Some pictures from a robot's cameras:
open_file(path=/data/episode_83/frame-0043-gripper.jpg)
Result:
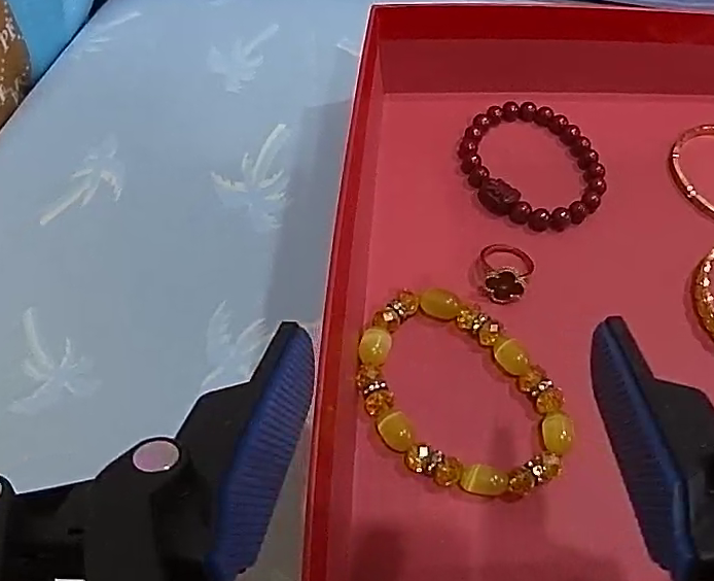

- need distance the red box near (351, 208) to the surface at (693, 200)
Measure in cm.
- 14.0 cm
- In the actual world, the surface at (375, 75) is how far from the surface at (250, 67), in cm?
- 9.0 cm
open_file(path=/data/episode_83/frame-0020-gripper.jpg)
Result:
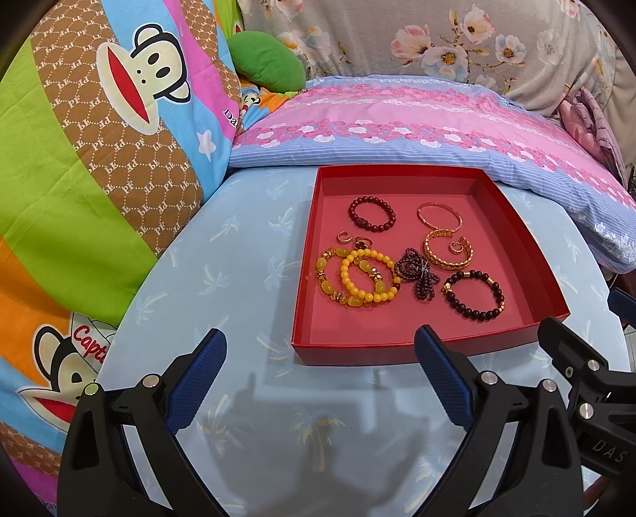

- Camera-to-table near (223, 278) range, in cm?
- 26.5 cm
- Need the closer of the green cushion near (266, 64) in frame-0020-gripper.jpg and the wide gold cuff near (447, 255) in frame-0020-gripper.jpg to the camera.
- the wide gold cuff
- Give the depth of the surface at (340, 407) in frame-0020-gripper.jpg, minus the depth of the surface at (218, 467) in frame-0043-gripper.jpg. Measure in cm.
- 7.8 cm
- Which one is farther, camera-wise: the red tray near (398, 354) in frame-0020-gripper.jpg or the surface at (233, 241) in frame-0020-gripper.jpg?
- the surface at (233, 241) in frame-0020-gripper.jpg
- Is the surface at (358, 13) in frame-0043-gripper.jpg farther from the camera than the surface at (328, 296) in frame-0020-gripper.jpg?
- yes
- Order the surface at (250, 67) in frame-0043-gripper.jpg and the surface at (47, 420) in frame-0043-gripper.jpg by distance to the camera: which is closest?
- the surface at (47, 420) in frame-0043-gripper.jpg
